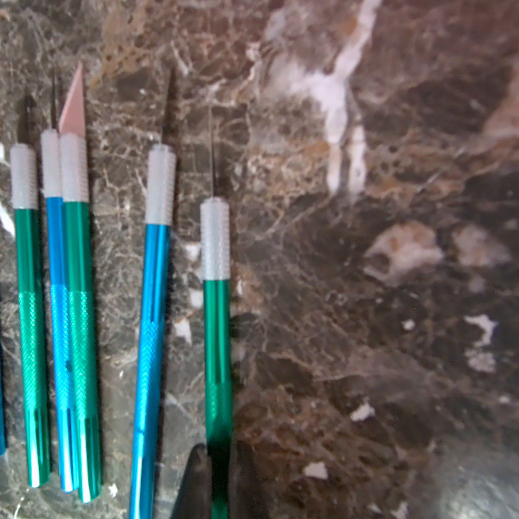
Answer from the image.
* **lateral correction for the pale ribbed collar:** left
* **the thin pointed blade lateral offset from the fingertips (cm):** 5 left
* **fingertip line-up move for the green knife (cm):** 0 left, then 3 up
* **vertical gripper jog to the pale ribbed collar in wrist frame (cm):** 7 up
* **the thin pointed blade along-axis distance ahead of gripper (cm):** 6
